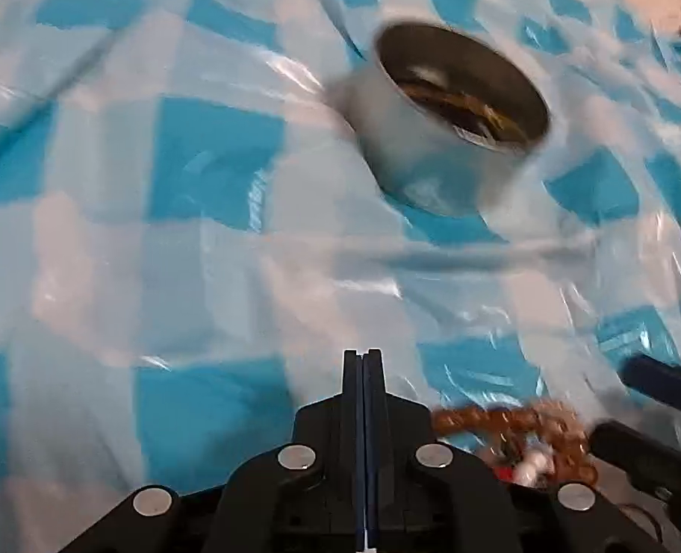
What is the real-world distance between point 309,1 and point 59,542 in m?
0.32

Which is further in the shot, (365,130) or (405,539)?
(365,130)

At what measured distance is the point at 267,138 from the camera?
0.19 metres

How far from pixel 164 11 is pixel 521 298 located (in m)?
0.23

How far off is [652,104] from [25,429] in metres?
0.47

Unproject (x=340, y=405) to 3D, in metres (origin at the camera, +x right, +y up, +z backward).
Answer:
(0.000, -0.029, -0.100)

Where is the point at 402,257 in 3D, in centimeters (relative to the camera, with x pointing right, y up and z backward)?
(2.6, 0.8, -19.1)

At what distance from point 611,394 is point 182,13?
0.936 feet

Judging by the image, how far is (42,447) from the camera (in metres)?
0.10

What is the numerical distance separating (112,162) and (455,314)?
159mm

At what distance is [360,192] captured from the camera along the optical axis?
0.20 m

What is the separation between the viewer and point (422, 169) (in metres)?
0.20

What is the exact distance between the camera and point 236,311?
16.7 centimetres

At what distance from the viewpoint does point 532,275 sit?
21.7 cm

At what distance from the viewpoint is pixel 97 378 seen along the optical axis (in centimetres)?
13.6

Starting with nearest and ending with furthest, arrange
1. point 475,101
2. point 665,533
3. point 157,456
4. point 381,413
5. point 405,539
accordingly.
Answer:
point 405,539 < point 381,413 < point 157,456 < point 665,533 < point 475,101

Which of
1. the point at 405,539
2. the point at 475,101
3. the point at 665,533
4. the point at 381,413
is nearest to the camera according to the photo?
the point at 405,539

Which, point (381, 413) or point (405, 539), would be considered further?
point (381, 413)

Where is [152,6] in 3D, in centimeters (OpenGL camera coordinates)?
(-9.5, 13.3, -18.7)

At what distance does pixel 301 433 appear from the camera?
0.09m

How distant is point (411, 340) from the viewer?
182mm

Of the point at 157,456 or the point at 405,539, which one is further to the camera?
the point at 157,456

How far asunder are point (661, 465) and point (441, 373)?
9.6 cm
